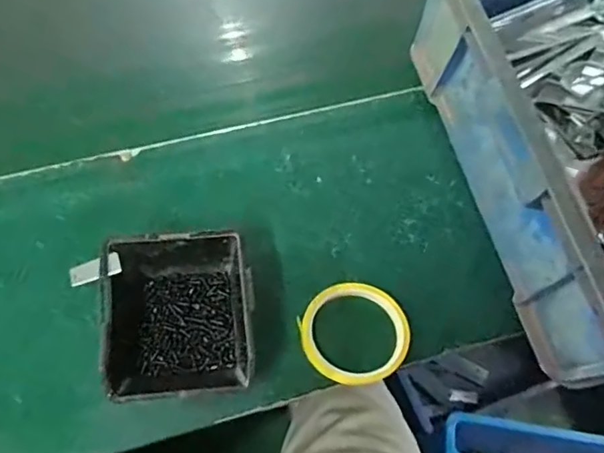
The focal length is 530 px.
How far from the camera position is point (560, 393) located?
1135 mm

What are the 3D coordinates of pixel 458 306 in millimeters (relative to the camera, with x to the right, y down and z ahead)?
(142, 75, 496)

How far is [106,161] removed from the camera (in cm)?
53.1

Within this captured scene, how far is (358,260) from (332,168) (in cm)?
10.7

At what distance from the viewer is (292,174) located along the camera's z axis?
0.551m

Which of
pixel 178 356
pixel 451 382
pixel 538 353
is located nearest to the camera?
pixel 178 356

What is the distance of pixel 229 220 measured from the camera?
0.514 metres

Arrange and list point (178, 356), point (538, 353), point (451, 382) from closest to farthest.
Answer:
point (178, 356), point (538, 353), point (451, 382)

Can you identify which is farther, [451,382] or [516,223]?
[451,382]

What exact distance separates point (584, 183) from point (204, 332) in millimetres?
420

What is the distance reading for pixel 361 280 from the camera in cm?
50.8

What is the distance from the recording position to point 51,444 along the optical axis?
40.3cm

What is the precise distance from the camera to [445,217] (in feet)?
1.810

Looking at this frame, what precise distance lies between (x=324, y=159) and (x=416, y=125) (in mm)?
112

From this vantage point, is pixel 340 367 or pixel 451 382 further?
pixel 451 382

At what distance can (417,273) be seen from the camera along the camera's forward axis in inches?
20.26

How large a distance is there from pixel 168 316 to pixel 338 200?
20.9 centimetres

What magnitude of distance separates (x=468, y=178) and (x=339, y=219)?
14.5 cm

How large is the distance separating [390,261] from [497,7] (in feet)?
1.076

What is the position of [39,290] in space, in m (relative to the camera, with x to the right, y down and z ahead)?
(-0.242, 0.059, 0.466)

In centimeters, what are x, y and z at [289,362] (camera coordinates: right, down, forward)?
(-1.2, 12.4, 47.0)

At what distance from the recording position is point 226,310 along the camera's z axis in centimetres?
46.9

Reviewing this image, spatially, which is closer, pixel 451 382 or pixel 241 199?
pixel 241 199
